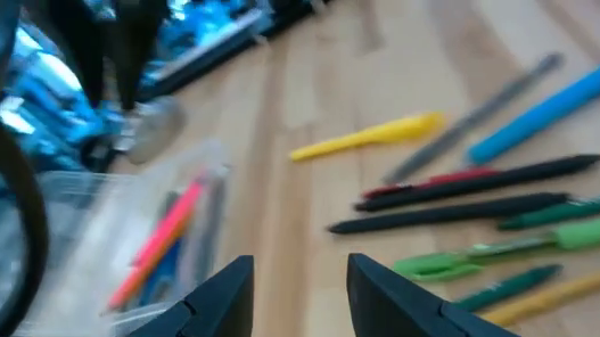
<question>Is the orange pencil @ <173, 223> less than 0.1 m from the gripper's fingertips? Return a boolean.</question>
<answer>false</answer>
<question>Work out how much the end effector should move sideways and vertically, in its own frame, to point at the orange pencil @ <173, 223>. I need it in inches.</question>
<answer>The gripper should go 4.4 in to the left and 3.6 in down.</answer>
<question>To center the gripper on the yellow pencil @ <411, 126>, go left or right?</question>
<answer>Going by the photo, right.</answer>
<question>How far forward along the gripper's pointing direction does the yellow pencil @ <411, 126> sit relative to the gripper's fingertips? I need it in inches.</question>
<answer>About 7.9 in.</answer>
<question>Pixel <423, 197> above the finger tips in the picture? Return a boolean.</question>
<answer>True.</answer>
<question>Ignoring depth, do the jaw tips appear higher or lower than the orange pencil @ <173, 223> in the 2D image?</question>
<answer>The jaw tips are lower in the 2D image.</answer>
